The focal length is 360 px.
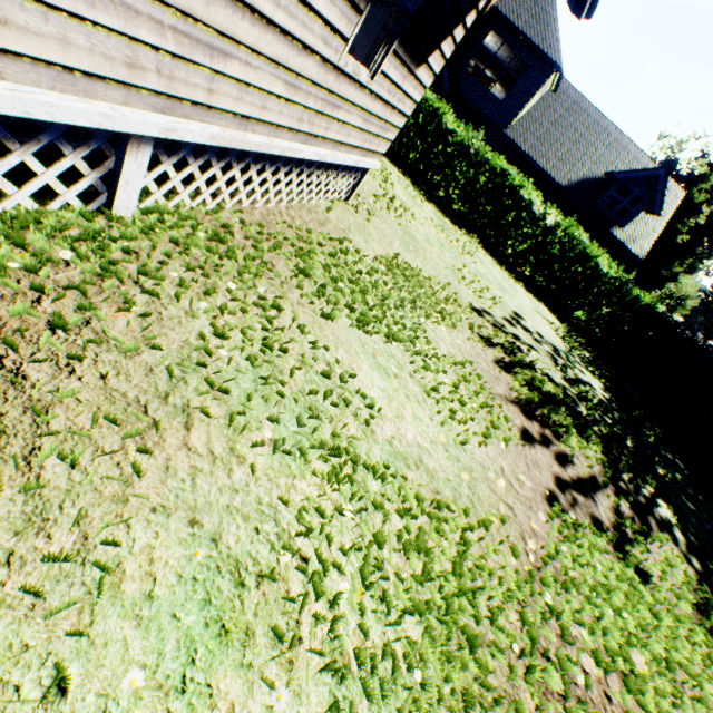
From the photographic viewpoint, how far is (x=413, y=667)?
202cm

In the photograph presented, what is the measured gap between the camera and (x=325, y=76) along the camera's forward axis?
12.1 ft

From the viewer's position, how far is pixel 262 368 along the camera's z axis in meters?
2.75

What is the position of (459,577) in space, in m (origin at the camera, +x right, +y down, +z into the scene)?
(0.75, 1.61, 2.59)

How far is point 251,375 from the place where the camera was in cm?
264

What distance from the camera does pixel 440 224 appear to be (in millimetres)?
11375

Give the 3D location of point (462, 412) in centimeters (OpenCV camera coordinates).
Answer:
(125, 66, 420)

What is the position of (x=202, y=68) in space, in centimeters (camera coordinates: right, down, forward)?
(-110, -206, 255)

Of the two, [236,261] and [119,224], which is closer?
[119,224]

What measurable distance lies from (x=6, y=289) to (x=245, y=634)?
2280 mm

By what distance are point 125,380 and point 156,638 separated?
1.31 m

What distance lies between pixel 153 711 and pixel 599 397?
9.85 metres

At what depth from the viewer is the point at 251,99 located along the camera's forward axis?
313 centimetres

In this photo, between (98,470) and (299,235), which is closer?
(98,470)

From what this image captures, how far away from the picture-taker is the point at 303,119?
395 centimetres

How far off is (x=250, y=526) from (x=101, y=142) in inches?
108

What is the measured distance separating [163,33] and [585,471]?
670 cm

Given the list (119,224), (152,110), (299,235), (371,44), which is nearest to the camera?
(152,110)

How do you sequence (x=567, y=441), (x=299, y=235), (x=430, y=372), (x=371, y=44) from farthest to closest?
(x=371, y=44)
(x=567, y=441)
(x=299, y=235)
(x=430, y=372)

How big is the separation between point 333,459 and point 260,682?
1.27 m

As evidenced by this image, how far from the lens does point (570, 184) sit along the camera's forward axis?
66.0 ft

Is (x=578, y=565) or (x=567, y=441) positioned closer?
(x=578, y=565)

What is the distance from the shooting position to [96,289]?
7.75 ft
